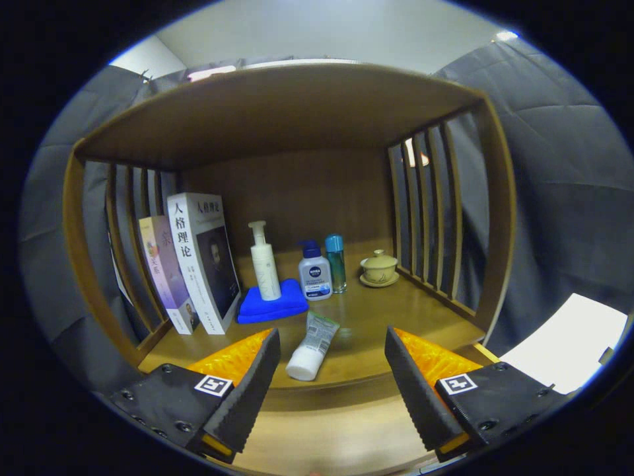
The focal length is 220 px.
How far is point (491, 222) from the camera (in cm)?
22.0
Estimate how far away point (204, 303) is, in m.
0.281
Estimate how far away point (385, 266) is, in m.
0.452
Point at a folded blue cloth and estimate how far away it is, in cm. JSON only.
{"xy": [273, 306], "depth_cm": 36.4}
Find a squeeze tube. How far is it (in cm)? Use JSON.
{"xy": [312, 347], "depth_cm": 22.9}
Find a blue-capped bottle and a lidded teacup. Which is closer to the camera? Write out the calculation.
Blue-capped bottle: pixel (314, 271), depth ≈ 40.8 cm
Lidded teacup: pixel (379, 268), depth ≈ 45.1 cm
Compare the depths: 40.8 < 45.1
Answer: blue-capped bottle
